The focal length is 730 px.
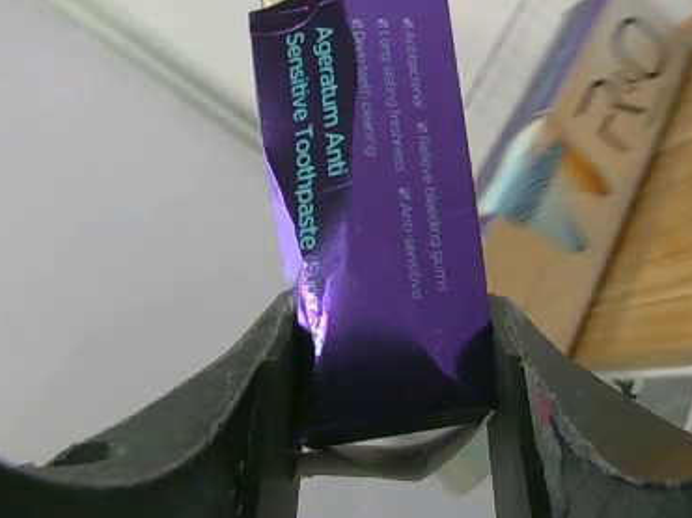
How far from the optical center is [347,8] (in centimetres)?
13.9

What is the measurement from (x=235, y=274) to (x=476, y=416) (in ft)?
2.237

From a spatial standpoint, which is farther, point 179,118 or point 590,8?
point 179,118

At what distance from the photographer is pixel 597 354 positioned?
9.24 inches

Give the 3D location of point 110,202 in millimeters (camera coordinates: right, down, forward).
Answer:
(-238, -59, 761)

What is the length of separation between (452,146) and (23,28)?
0.741 metres

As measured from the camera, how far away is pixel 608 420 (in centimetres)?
8.2

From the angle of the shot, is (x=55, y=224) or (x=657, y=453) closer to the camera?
(x=657, y=453)

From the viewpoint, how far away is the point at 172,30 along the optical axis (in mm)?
739

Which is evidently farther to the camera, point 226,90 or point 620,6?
point 226,90

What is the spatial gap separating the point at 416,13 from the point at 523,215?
0.126m

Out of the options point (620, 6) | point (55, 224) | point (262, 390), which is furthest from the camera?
point (55, 224)

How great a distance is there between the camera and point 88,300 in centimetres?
74.3

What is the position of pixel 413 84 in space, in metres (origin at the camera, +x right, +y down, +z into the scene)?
(0.013, -0.033, 0.136)

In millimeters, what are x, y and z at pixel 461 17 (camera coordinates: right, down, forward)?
(81, -169, 495)

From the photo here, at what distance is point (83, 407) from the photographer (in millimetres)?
728

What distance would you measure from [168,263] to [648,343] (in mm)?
620

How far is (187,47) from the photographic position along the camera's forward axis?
75.5 cm

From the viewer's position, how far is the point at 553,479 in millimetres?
74

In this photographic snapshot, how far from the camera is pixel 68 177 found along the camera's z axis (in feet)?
2.462

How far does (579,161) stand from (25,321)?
2.000ft

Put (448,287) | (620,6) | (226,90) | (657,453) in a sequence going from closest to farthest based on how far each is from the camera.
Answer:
(657,453), (448,287), (620,6), (226,90)

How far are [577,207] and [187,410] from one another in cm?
19.9
